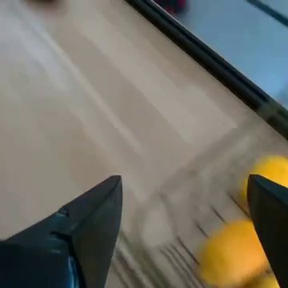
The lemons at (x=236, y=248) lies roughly 16 centimetres from the fingertips.
